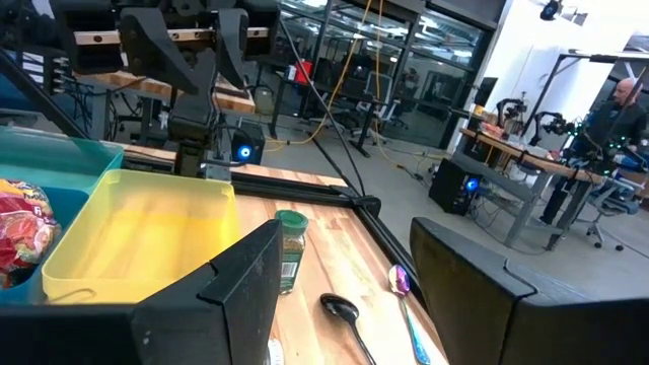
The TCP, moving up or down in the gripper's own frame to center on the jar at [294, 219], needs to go 5.6 inches down.
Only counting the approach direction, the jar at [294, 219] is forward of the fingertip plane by 11.4 inches.
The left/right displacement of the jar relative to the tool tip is 1.9 inches left.
